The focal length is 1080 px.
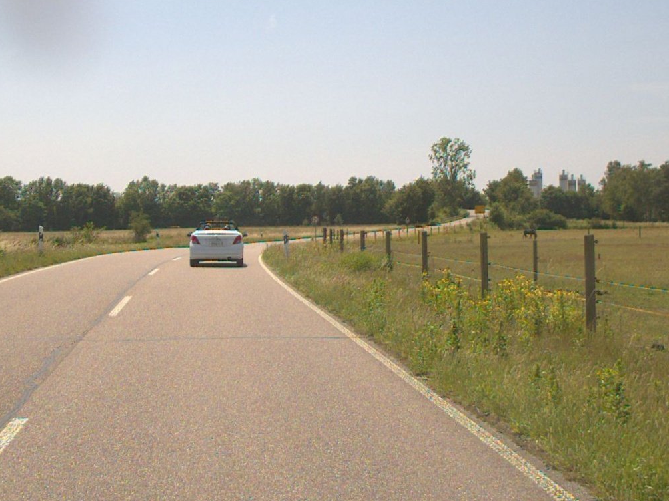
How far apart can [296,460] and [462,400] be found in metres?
2.53

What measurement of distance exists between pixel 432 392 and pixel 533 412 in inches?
65.0

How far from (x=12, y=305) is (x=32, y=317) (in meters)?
2.35

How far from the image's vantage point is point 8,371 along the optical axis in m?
10.2

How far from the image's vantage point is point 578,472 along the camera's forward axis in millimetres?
6558

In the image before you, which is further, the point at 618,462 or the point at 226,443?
the point at 226,443

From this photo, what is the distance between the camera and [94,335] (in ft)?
43.5

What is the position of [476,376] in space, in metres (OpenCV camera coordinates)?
(1.16, 1.00, 9.12)

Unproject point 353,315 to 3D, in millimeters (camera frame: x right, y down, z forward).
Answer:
(258, 872, 15400)

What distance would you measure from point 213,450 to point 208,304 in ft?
37.6

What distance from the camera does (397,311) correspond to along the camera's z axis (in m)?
15.6

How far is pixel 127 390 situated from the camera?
9.17 metres

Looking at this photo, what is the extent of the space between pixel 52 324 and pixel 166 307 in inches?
111

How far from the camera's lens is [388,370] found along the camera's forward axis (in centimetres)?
1074

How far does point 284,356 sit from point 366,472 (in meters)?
5.24

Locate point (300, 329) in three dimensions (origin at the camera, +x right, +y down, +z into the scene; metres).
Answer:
(-0.46, 1.01, 14.40)

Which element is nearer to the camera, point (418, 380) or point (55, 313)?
point (418, 380)

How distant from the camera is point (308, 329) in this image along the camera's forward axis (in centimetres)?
1443

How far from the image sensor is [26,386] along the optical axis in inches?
370

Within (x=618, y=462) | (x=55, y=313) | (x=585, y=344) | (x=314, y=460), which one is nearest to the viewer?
(x=618, y=462)

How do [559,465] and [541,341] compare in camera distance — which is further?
[541,341]

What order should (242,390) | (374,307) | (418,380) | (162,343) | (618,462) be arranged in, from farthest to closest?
1. (374,307)
2. (162,343)
3. (418,380)
4. (242,390)
5. (618,462)

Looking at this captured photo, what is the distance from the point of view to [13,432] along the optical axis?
7301mm
